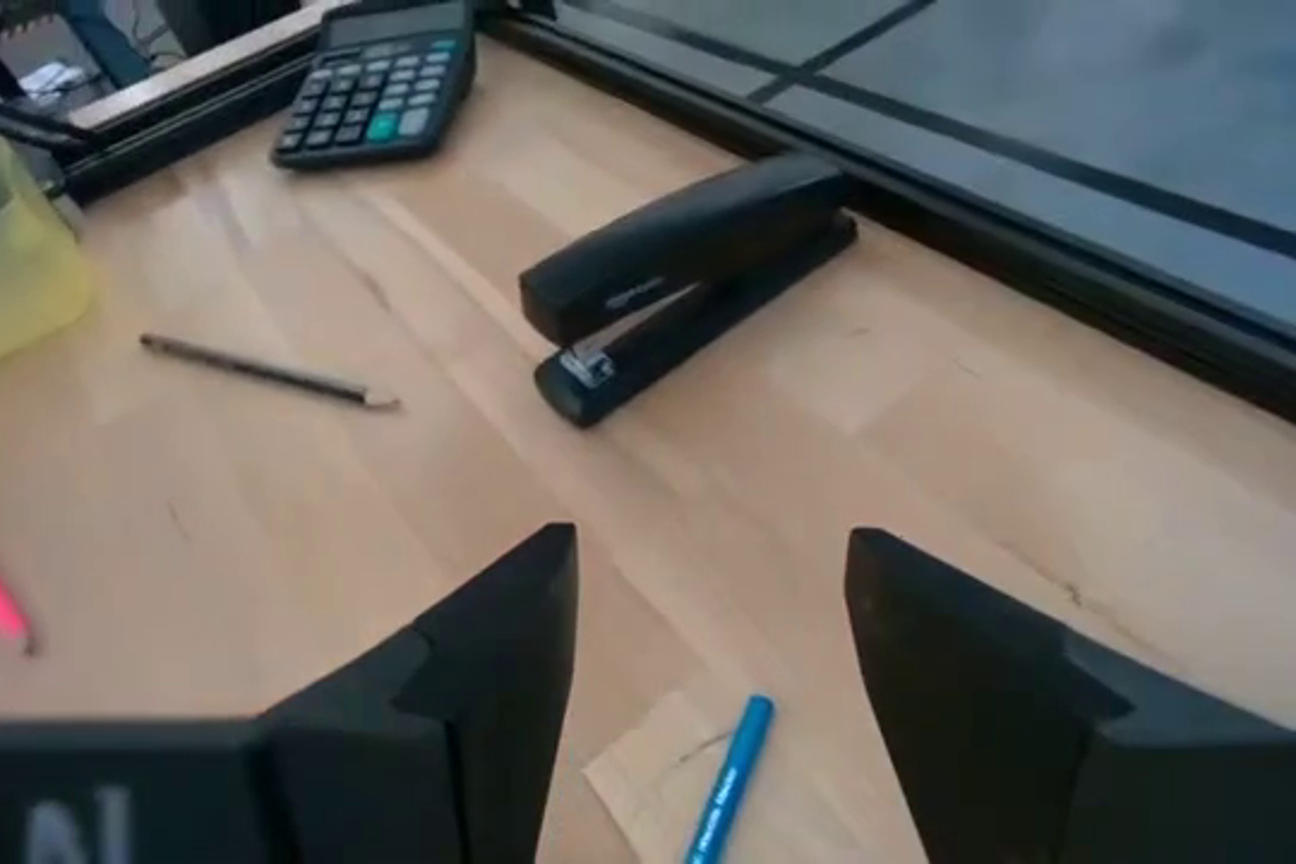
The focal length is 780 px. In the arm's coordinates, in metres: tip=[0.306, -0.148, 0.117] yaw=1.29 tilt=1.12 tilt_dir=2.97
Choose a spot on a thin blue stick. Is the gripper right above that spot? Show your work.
Thin blue stick: pixel (716, 819)
Where the gripper would land: (796, 826)
Gap right in the image: about -0.020 m
Gap up in the image: about 0.002 m
Image right, in the arm's axes = (cos(yaw), sin(yaw)) = (cos(1.29), sin(1.29)) = (0.277, 0.961)
Image up, in the arm's axes = (-sin(yaw), cos(yaw)) = (-0.961, 0.277)
Move = gap right * image right + gap up * image up = -0.020 * (0.277, 0.961) + 0.002 * (-0.961, 0.277) = (-0.007, -0.019) m
Goal = tip + move = (0.306, -0.148) + (-0.007, -0.019) = (0.299, -0.167) m
Length of the move = sqrt((-0.007)^2 + (-0.019)^2) = 0.02025 m
Lined up (within 0.02 m)? 0.02025 >= 0.02, so no
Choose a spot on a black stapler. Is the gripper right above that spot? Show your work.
Black stapler: pixel (637, 296)
Where the gripper would land: (796, 826)
Gap right in the image: about -0.034 m
Gap up in the image: about 0.166 m
Image right, in the arm's axes = (cos(yaw), sin(yaw)) = (cos(1.29), sin(1.29)) = (0.277, 0.961)
Image up, in the arm's axes = (-sin(yaw), cos(yaw)) = (-0.961, 0.277)
Move = gap right * image right + gap up * image up = -0.034 * (0.277, 0.961) + 0.166 * (-0.961, 0.277) = (-0.169, 0.013) m
Goal = tip + move = (0.306, -0.148) + (-0.169, 0.013) = (0.137, -0.135) m
Length of the move = sqrt((-0.169)^2 + 0.013^2) = 0.169 m
Lined up (within 0.02 m)? 0.169 >= 0.02, so no
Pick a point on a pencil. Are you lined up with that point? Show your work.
Pencil: pixel (166, 346)
Where the gripper would land: (796, 826)
Gap right in the image: about -0.287 m
Gap up in the image: about 0.235 m
Image right, in the arm's axes = (cos(yaw), sin(yaw)) = (cos(1.29), sin(1.29)) = (0.277, 0.961)
Image up, in the arm's axes = (-sin(yaw), cos(yaw)) = (-0.961, 0.277)
Move = gap right * image right + gap up * image up = -0.287 * (0.277, 0.961) + 0.235 * (-0.961, 0.277) = (-0.305, -0.211) m
Goal = tip + move = (0.306, -0.148) + (-0.305, -0.211) = (0.001, -0.359) m
Length of the move = sqrt((-0.305)^2 + (-0.211)^2) = 0.371 m
Lined up (within 0.02 m)? 0.371 >= 0.02, so no
